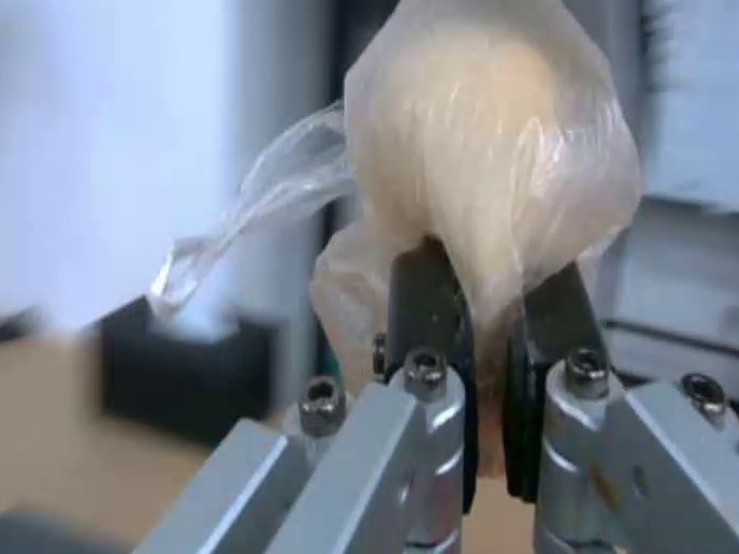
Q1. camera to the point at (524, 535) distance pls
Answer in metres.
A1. Somewhere near 0.602 metres.

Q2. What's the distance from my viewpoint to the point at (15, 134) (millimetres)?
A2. That's 825 millimetres.

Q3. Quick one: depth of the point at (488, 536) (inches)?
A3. Roughly 23.6 inches from the viewpoint.

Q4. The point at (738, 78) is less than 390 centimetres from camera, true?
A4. yep

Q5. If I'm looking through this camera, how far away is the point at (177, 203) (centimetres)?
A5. About 75.6 centimetres from the camera.

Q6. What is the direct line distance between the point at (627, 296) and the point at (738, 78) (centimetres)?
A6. That's roughly 96.7 centimetres.

